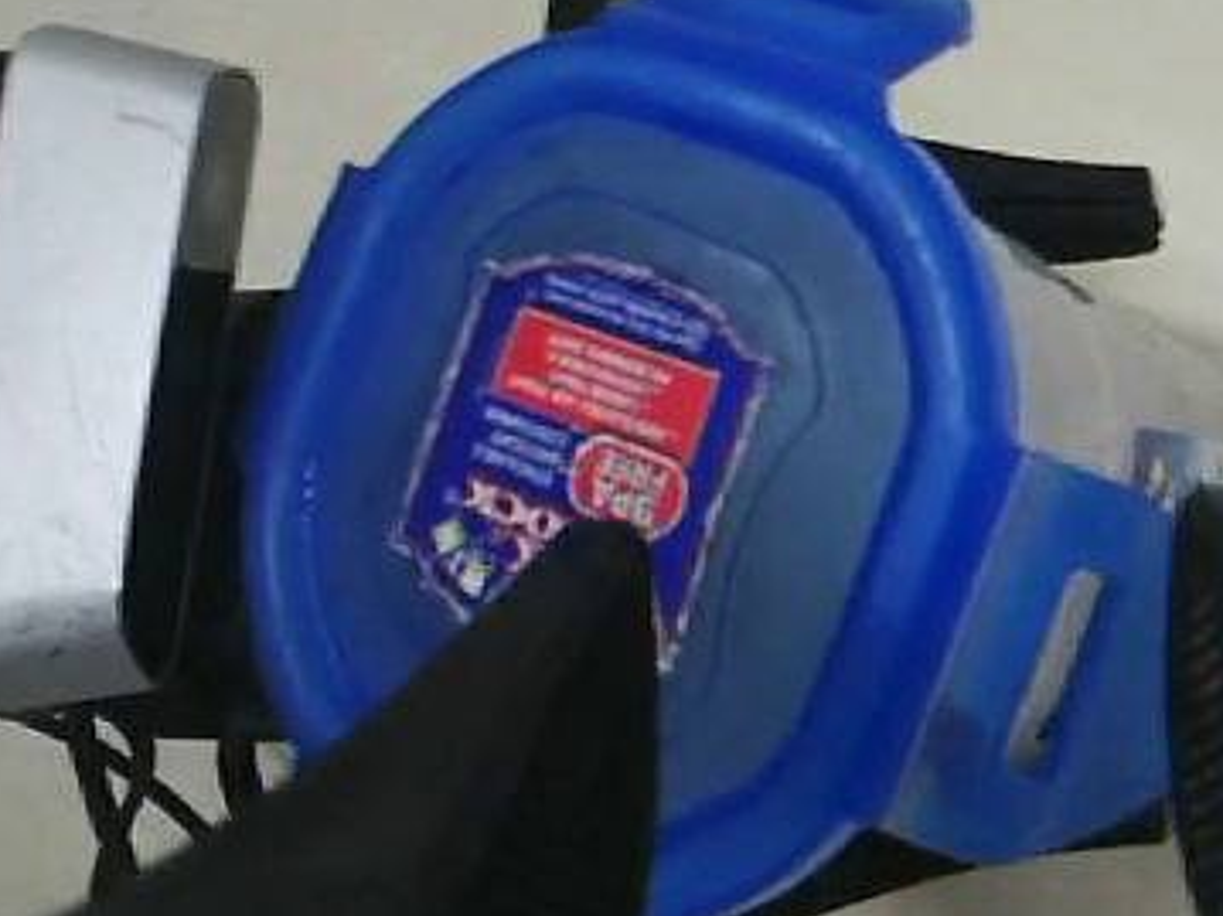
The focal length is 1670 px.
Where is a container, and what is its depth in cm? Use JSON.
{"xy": [659, 284], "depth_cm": 15.0}
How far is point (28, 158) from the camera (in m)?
0.19
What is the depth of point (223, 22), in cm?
48.1
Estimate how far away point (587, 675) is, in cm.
9.4
